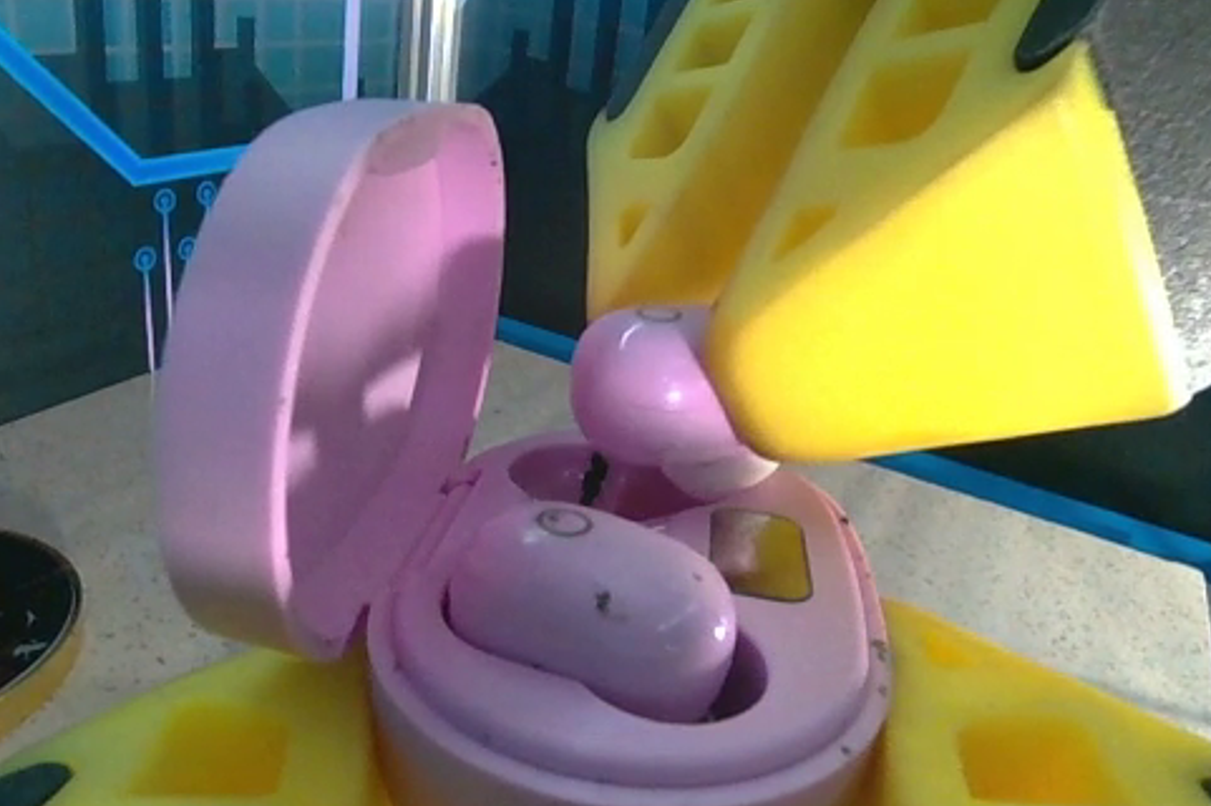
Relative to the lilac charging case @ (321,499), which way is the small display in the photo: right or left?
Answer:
Right
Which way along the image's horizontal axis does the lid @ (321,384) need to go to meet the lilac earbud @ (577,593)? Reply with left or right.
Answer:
Right
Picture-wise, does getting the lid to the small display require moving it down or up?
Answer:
Down
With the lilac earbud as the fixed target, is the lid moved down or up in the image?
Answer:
Down
